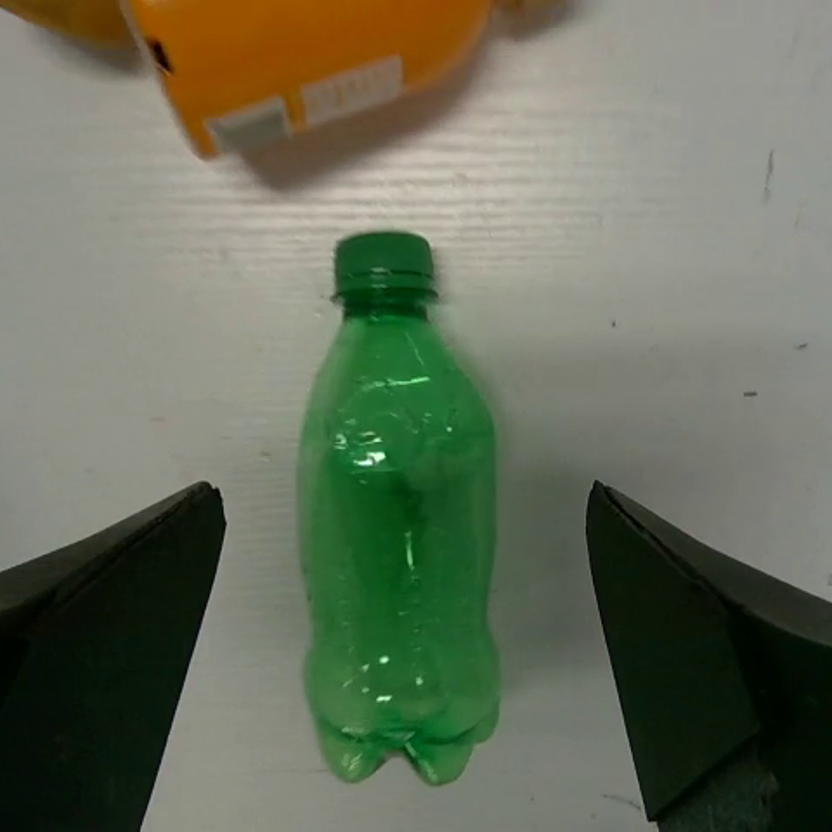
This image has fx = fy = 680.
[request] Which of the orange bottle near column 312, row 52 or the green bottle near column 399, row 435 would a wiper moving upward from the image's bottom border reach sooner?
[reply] the green bottle
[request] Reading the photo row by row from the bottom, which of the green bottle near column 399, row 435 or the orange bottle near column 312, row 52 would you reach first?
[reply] the green bottle
